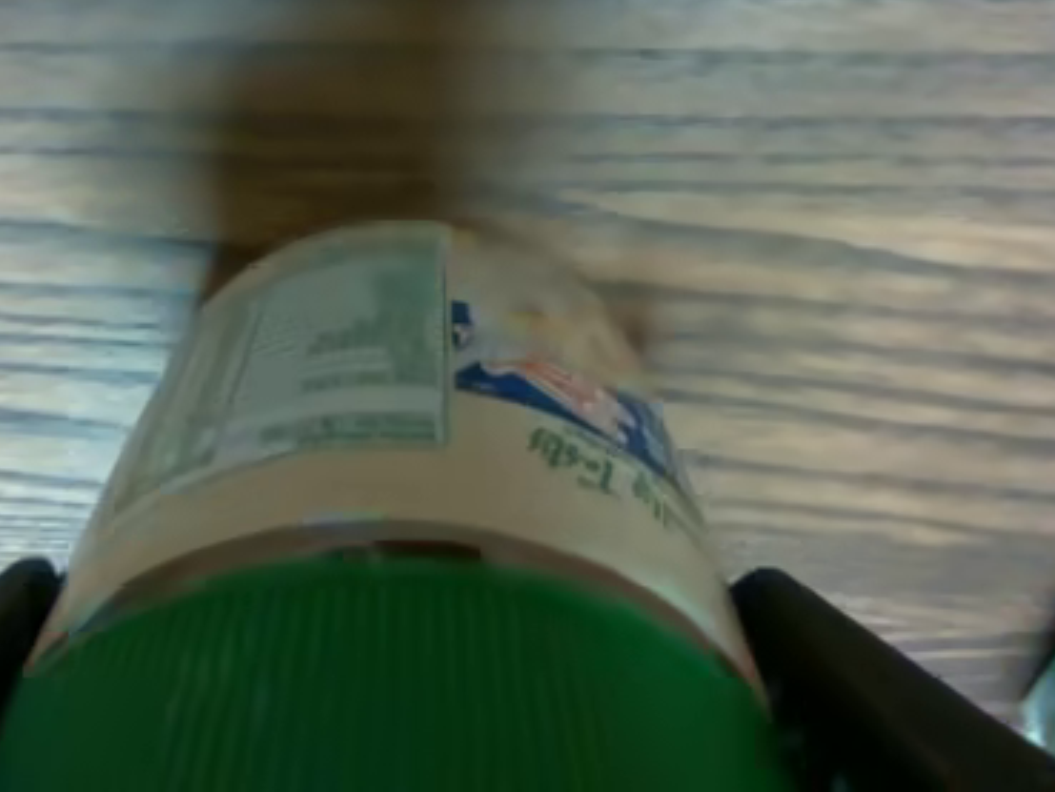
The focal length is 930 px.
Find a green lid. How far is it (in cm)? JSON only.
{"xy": [393, 673], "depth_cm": 5.9}
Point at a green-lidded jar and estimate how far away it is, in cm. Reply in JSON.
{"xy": [393, 601], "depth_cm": 6.3}
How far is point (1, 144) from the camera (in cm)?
12.0
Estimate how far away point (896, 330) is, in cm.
13.2
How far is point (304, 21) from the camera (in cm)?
11.4
